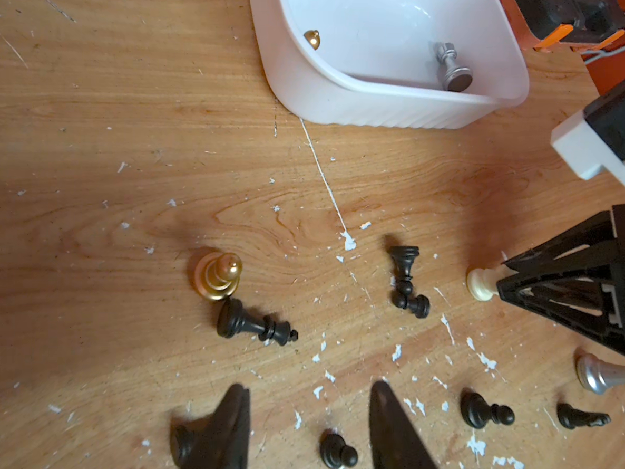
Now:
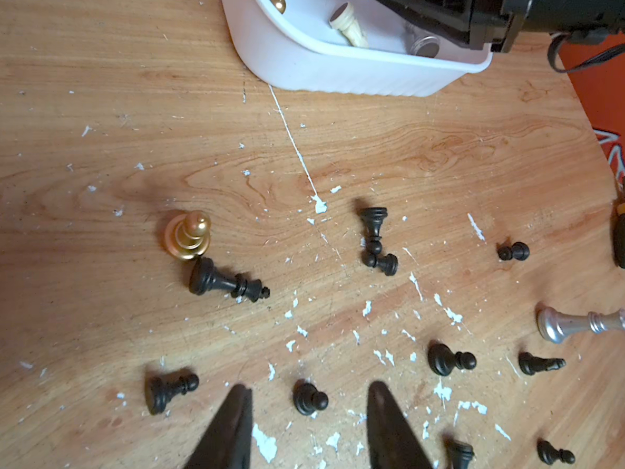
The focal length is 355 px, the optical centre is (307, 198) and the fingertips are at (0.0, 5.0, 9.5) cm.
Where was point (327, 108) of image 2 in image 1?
[357, 141]
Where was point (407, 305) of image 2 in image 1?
[438, 350]
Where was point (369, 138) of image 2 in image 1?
[400, 171]
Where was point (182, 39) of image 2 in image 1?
[216, 73]
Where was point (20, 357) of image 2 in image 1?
[49, 400]
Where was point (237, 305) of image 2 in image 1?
[265, 347]
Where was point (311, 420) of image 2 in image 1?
out of view
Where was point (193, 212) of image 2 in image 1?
[225, 253]
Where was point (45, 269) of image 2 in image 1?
[76, 308]
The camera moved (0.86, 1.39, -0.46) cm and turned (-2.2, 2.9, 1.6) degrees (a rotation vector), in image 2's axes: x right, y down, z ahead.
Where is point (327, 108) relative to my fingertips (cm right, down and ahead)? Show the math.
Match in image 1: (357, 141)
Lens distortion: small, but non-square pixels can throw off triangulation
Depth ≈ 29.2 cm
Right of the camera ≈ 1.7 cm
Down from the camera ≈ -6.9 cm
From the fingertips = (right, down, depth) − fingertips = (1.7, -6.9, 29.2) − (0.0, 5.0, 9.5) = (1.7, -11.9, 19.7) cm
Between the fingers? no
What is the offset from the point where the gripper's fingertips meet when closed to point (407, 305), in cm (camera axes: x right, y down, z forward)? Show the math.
Match in image 1: (438, 350)
Lens distortion: small, but non-square pixels can throw off triangulation
Depth ≈ 27.2 cm
Right of the camera ≈ 7.6 cm
Down from the camera ≈ 7.7 cm
From the fingertips = (right, down, depth) − fingertips = (7.6, 7.7, 27.2) − (0.0, 5.0, 9.5) = (7.6, 2.7, 17.7) cm
Between the fingers? no
